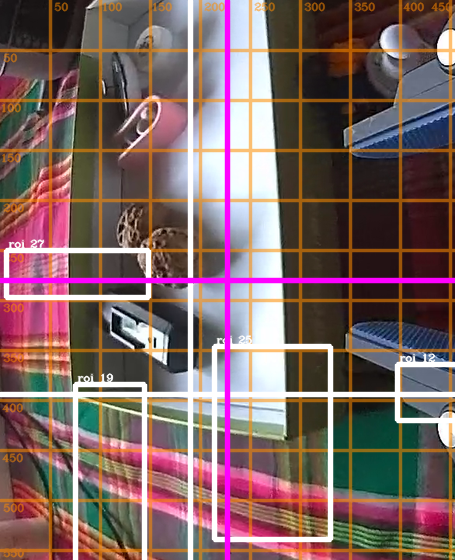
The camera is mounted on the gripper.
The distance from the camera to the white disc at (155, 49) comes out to 9.2 inches.
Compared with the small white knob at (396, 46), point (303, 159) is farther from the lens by 1.2 inches.
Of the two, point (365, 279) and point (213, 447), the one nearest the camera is point (365, 279).
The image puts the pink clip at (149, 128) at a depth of 9.1 inches.
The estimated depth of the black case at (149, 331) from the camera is 8.6 inches.
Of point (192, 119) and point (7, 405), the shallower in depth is point (192, 119).
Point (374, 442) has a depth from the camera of 6.4 inches.
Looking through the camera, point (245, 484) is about 8.0 inches away.
